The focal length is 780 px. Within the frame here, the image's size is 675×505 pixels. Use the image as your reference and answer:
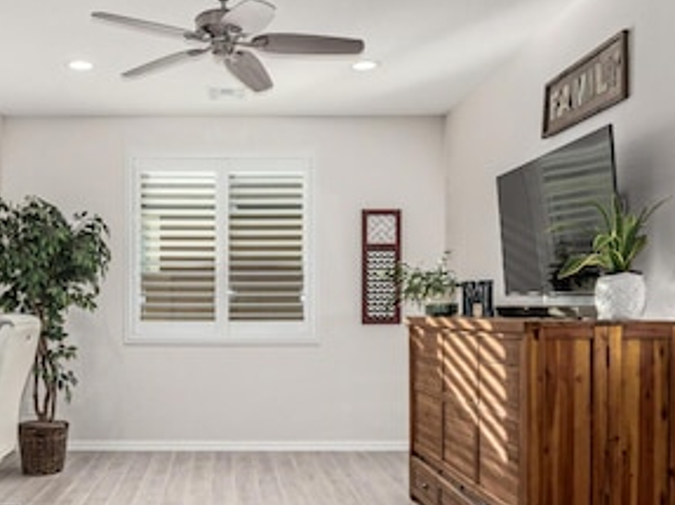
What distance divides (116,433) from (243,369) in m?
1.15

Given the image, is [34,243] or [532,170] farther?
[34,243]

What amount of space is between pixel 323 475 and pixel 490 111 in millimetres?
2736

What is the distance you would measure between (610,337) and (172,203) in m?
3.95

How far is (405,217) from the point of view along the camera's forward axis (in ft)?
21.3

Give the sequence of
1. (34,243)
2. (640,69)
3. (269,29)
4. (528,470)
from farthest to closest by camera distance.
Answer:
(34,243) > (269,29) > (640,69) > (528,470)

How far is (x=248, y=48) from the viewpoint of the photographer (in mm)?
3738

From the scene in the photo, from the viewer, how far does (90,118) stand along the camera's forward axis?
20.2 feet

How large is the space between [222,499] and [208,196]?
262cm

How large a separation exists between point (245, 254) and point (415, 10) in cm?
265

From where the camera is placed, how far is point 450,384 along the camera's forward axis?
408cm

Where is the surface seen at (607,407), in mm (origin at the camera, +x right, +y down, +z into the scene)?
(1014, 603, 3130)

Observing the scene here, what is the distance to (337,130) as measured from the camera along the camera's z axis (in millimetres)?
6476

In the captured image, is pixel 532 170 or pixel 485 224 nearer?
pixel 532 170

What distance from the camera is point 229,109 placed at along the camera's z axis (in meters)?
6.09

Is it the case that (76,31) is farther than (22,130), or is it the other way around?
(22,130)

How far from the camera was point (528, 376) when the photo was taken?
3097 mm

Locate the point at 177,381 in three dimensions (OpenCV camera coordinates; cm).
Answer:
(-130, 105, 609)

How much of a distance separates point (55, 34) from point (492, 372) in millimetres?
2956

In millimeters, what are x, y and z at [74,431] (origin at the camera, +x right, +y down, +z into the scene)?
(-2117, 1436, 5913)

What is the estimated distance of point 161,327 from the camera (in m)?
6.13

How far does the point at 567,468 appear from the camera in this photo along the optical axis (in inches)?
121

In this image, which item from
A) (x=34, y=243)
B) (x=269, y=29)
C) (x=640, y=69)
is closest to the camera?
(x=640, y=69)
